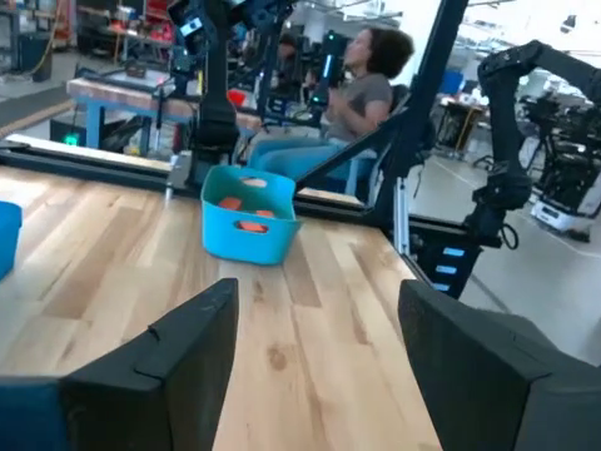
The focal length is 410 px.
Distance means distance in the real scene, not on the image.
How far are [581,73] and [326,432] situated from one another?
2.368 feet

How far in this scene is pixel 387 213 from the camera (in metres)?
0.810

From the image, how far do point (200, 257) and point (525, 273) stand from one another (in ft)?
10.999

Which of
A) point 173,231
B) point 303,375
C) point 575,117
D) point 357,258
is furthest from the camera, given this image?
point 575,117

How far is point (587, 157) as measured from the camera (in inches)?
181.91

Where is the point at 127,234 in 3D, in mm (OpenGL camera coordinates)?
(-244, -13, -562)

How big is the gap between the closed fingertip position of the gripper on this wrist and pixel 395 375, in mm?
358

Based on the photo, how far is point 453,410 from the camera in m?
0.081

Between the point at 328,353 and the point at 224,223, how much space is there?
215 millimetres

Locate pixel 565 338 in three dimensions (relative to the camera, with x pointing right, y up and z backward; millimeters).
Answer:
(1596, -684, -2463)

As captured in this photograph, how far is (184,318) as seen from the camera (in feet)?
0.257

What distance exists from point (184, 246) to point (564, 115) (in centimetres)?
521.1

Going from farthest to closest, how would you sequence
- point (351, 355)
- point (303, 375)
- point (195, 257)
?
point (195, 257), point (351, 355), point (303, 375)

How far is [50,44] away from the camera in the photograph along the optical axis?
4.814 m

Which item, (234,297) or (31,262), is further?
(31,262)

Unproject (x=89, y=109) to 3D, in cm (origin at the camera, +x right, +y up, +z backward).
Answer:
(-82.9, 45.5, -156.5)

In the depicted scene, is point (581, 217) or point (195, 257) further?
point (581, 217)

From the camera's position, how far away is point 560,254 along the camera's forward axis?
3881 mm

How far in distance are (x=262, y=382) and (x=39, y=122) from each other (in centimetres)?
410.4

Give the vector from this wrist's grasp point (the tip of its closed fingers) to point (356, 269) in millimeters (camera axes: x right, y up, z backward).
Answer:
(79, -49, -523)

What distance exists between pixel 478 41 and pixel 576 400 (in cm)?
462.1

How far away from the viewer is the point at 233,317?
96 millimetres

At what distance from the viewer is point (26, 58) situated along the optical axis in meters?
4.815

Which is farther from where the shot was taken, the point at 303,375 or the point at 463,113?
the point at 463,113

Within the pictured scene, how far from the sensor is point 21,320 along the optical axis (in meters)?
0.367

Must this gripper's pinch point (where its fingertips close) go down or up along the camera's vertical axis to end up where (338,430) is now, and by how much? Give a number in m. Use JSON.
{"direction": "down", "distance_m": 0.155}

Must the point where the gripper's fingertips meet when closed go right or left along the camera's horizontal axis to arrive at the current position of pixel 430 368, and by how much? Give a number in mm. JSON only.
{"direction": "right", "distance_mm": 21}
